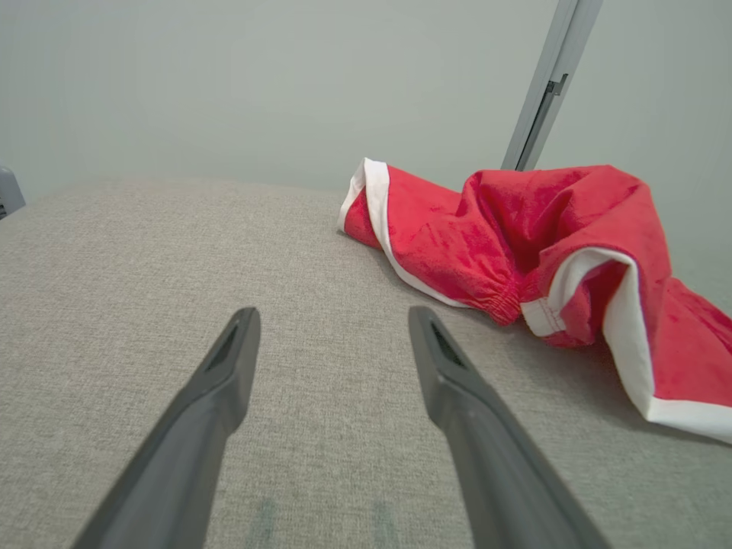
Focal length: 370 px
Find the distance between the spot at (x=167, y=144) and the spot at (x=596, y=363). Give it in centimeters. 73.2 cm.
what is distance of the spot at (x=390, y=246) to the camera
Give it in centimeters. 27.4 cm.
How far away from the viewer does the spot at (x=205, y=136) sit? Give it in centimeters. 66.8 cm.
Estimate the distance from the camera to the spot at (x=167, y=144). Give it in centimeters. 67.3 cm.
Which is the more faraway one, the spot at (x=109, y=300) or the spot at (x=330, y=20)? The spot at (x=330, y=20).
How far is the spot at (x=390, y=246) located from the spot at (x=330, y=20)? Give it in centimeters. 49.3 cm.
